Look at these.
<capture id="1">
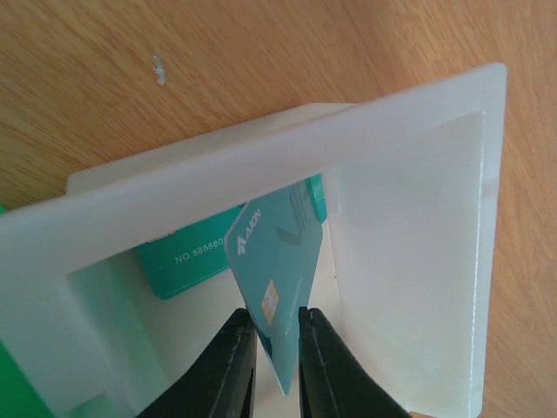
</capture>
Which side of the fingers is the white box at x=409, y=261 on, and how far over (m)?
About 0.051 metres right.
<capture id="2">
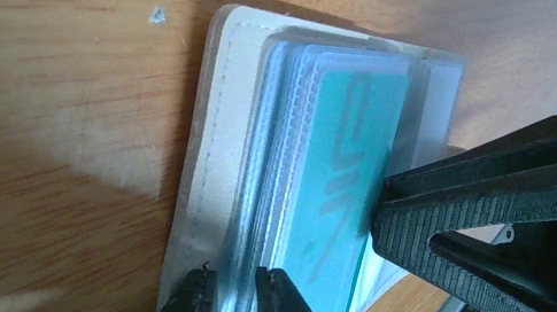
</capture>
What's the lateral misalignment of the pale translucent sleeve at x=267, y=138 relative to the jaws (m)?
Around 0.006 metres right.
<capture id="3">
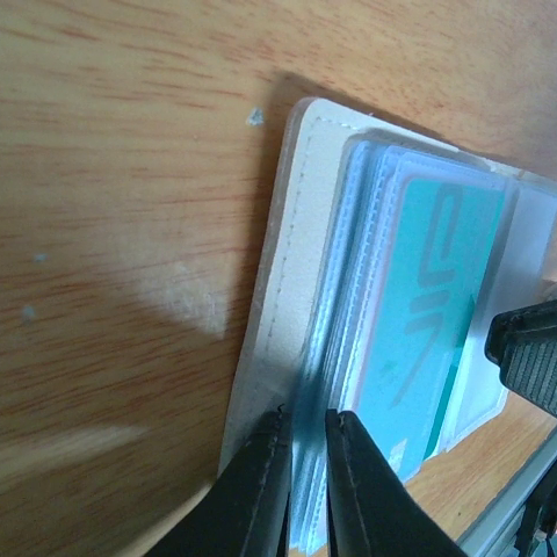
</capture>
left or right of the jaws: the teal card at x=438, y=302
My answer: right.
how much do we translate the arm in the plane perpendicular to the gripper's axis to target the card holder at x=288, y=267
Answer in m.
Just 0.004 metres left and 0.038 metres up.
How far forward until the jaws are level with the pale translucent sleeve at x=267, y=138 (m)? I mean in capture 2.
Approximately 0.010 metres.
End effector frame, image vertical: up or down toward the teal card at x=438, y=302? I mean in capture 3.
Camera frame says up.
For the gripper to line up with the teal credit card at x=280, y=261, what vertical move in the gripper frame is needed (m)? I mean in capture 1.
Roughly 0.009 metres up.
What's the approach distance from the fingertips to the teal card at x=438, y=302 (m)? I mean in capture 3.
0.029 metres ahead.
